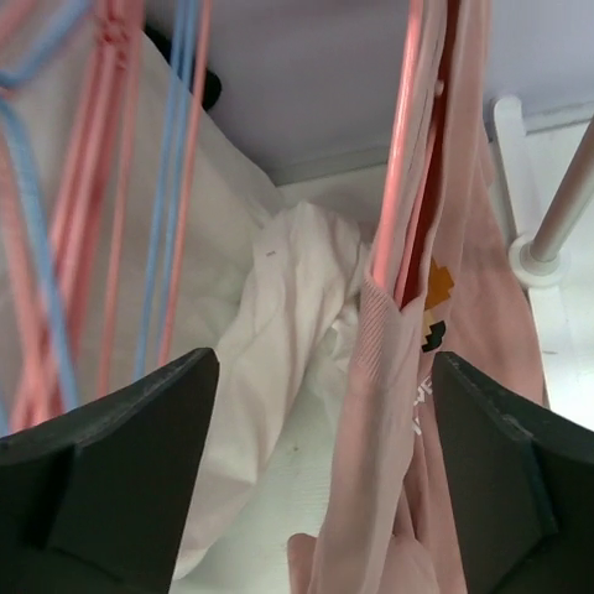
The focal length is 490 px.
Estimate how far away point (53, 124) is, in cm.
25.1
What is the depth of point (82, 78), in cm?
27.0
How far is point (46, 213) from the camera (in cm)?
24.6
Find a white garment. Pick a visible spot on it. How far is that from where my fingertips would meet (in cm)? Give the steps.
Where the fingertips would meet: at (321, 359), depth ≈ 14.9 cm
White garment: at (309, 250), depth ≈ 39.6 cm
Forward = object depth - fingertip depth = 39.6 - 14.9 = 24.7 cm
Right of the fingertips ≈ -1.8 cm
Down from the fingertips ≈ -6.1 cm
Total distance = √(forward² + right² + down²) = √(24.7² + (-1.8)² + (-6.1)²) = 25.5 cm
